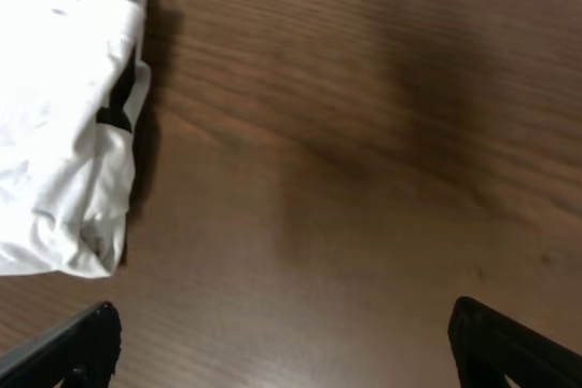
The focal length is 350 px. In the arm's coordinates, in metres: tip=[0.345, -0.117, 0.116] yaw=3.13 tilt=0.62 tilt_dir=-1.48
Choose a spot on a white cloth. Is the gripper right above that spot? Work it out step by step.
White cloth: pixel (31, 165)
Where the gripper would land: (290, 281)
Error right in the picture ≈ -0.132 m
Error up in the picture ≈ 0.060 m
Picture right, in the arm's axes = (cos(yaw), sin(yaw)) = (cos(3.13), sin(3.13)) = (-1.000, 0.012)
Picture up, in the arm's axes = (-sin(yaw), cos(yaw)) = (-0.012, -1.000)
Move = error right × picture right + error up × picture up = -0.132 × (-1.000, 0.012) + 0.060 × (-0.012, -1.000) = (0.131, -0.062) m
Target = tip + move = (0.345, -0.117) + (0.131, -0.062) = (0.476, -0.179) m
Length of the move = √(0.131² + (-0.062)²) = 0.145 m
Lined up (within 0.02 m)? 0.145 ≥ 0.02, so no
